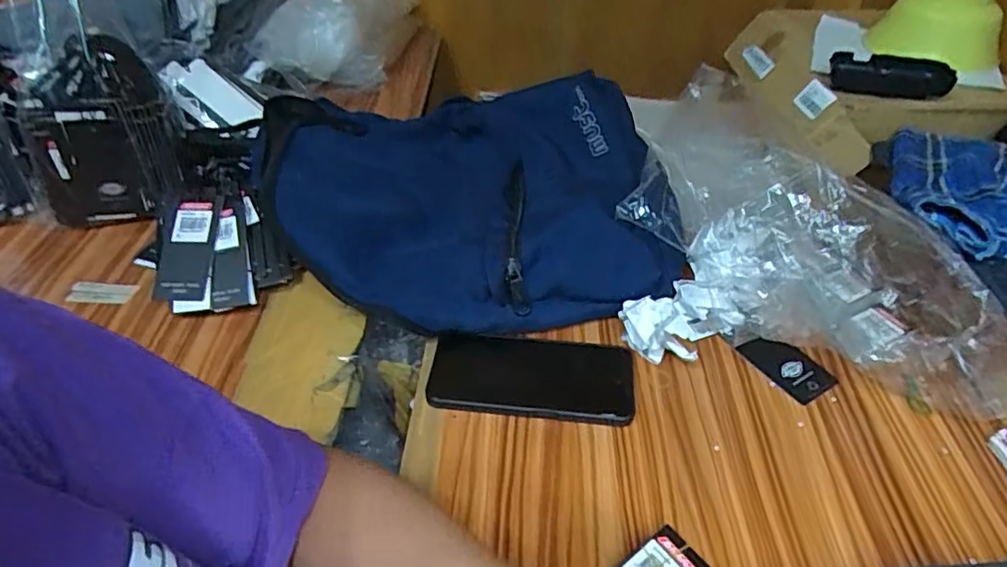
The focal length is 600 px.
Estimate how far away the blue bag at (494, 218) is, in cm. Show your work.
Opposite edges: (252, 178), (647, 146)
True size across the line of sight ≈ 41.5 cm
Size in the image = √((647 − 252)² + (178 − 146)²) = 396 px
Depth = focal length × true size / size in the image = 600 × 41.5 / 396 = 62.9 cm
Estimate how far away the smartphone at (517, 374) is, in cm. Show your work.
Opposite edges: (430, 368), (634, 389)
True size across the line of sight ≈ 17.3 cm
Size in the image = √((634 − 430)² + (389 − 368)²) = 205 px
Depth = focal length × true size / size in the image = 600 × 17.3 / 205 = 50.6 cm
